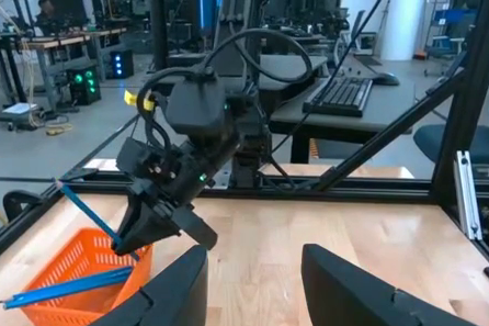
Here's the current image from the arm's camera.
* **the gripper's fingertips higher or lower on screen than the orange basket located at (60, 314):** higher
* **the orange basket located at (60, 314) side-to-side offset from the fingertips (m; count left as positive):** 0.181
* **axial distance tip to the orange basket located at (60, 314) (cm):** 20.6
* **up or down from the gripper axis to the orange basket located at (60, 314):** down
